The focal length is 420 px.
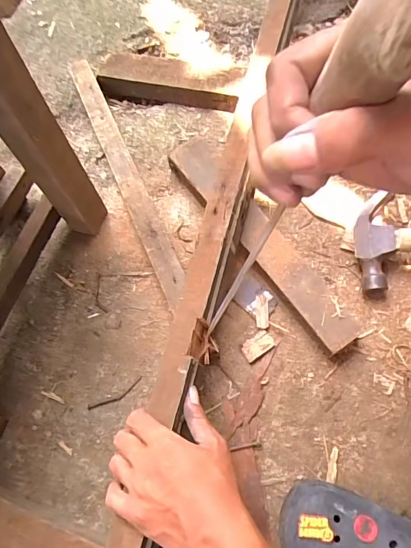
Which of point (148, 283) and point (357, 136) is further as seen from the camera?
point (148, 283)

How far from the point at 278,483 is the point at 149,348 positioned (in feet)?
0.689

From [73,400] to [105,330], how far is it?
0.091 m

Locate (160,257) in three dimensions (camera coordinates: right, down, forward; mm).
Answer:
(-57, -20, 539)

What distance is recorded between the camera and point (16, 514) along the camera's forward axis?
42.7 cm

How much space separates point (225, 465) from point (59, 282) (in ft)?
1.091

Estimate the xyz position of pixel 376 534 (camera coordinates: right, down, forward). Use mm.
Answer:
(155, 237, 384)

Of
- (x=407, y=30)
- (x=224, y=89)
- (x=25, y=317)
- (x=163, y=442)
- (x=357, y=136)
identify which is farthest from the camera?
(x=224, y=89)

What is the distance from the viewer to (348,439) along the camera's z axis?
46.6cm

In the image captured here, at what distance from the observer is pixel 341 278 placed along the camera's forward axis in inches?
21.18

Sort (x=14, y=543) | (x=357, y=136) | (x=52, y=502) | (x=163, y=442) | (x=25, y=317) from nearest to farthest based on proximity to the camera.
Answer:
(x=357, y=136) < (x=163, y=442) < (x=14, y=543) < (x=52, y=502) < (x=25, y=317)

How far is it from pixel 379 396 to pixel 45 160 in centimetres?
45.0

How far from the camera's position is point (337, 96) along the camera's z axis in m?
0.163

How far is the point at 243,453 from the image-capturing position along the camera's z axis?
1.549ft

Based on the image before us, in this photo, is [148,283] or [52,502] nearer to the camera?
[52,502]

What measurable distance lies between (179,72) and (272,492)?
0.593m

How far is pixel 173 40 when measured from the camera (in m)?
0.759

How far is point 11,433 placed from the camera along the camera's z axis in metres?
0.491

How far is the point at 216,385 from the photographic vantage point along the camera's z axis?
499 mm

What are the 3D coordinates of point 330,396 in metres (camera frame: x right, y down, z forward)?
(0.143, 0.140, 0.484)

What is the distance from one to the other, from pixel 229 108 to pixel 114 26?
303 mm

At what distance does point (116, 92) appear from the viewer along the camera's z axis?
68.3 centimetres

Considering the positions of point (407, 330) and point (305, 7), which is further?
point (305, 7)
